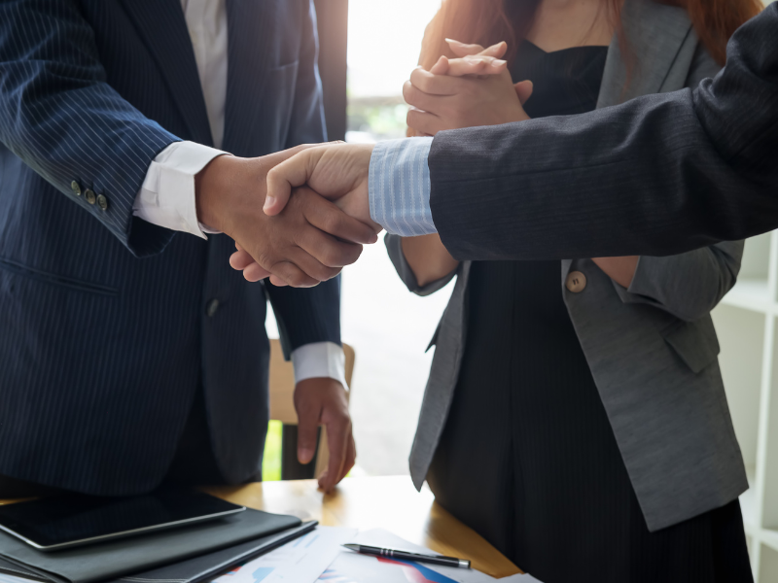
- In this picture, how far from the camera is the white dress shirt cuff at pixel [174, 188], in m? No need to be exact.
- From the viewpoint of this photo, the white dress shirt cuff at pixel [174, 188] is 0.90 meters away.
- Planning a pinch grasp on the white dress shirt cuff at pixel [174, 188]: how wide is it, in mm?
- Measured across, the white dress shirt cuff at pixel [174, 188] comes to 95 millimeters.
